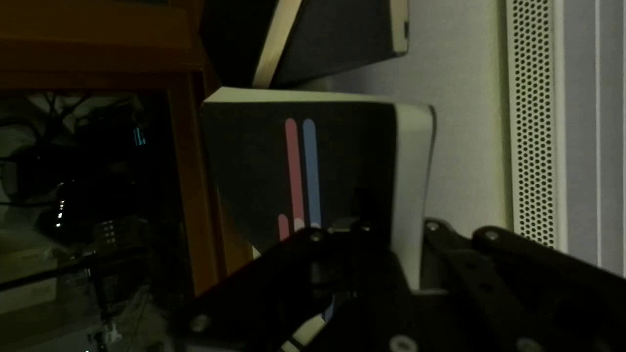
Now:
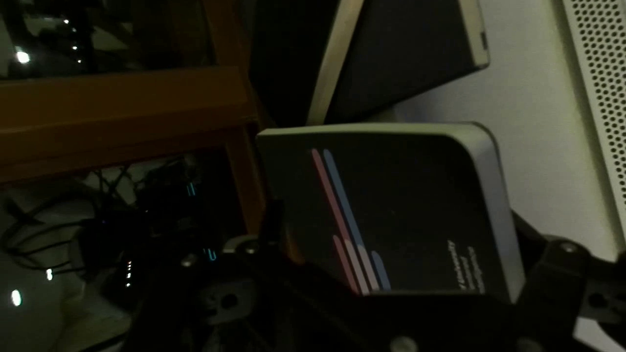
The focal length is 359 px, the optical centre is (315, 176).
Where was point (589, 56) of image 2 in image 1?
[517, 64]
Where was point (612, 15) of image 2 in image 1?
[541, 30]
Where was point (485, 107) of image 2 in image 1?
[423, 95]
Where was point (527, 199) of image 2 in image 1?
[444, 185]
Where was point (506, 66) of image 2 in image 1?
[448, 60]
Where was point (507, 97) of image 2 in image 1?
[443, 89]
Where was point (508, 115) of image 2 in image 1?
[442, 106]
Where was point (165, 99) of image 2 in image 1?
[103, 30]
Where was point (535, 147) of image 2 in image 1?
[459, 140]
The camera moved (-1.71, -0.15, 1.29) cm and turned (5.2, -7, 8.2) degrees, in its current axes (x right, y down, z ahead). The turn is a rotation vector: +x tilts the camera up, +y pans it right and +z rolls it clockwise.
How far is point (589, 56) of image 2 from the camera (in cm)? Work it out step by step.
Same point in image 1: (517, 64)
Lens distortion: small
Without the rotation = (517, 64) rotated by (-5.2, 7, -8.2) degrees = (555, 60)
Disparity in x = 555 - 589 = -34 px
Pixels from centre = 555 - 315 = 240 px
Depth = (focal length · move right - pixels from centre · move ahead) / disparity = (359 · (-1.71) - 240 · 1.29) / (-34) = (-613.89 - 309.6) / (-34) = -923.49 / (-34) = 27.2 cm
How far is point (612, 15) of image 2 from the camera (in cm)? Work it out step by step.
Same point in image 1: (541, 30)
Lens distortion: small
Without the rotation = (541, 30) rotated by (-5.2, 7, -8.2) degrees = (574, 21)
Disparity in x = 574 - 612 = -38 px
Pixels from centre = 574 - 315 = 259 px
Depth = (focal length · move right - pixels from centre · move ahead) / disparity = (359 · (-1.71) - 259 · 1.29) / (-38) = (-613.89 - 334.11) / (-38) = -948 / (-38) = 24.9 cm
